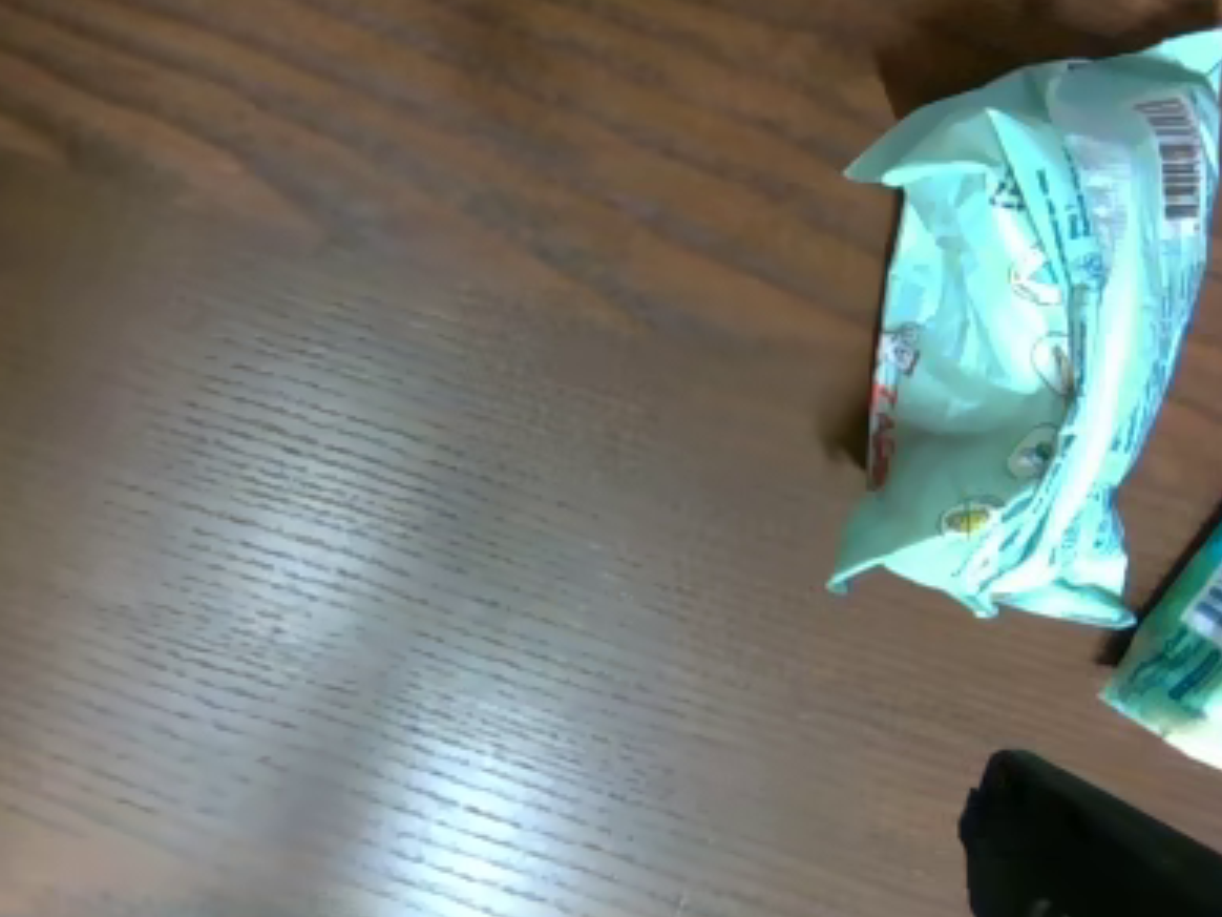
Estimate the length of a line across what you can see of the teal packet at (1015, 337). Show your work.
Real span ≈ 11.3 cm
Endpoints: (987, 617), (1044, 65)
Apparent span = sqrt((1044 - 987)^2 + (617 - 65)^2) = 555 px
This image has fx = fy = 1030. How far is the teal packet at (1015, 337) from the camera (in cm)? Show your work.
Depth = focal length * real span / apparent span = 1030 * 11.3 / 555 = 21.0 cm
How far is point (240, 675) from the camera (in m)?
0.27
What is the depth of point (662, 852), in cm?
27.7
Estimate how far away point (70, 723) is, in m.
0.28
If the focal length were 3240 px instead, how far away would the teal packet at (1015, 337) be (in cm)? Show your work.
Depth = focal length * real span / apparent span = 3240 * 11.3 / 555 = 66.0 cm
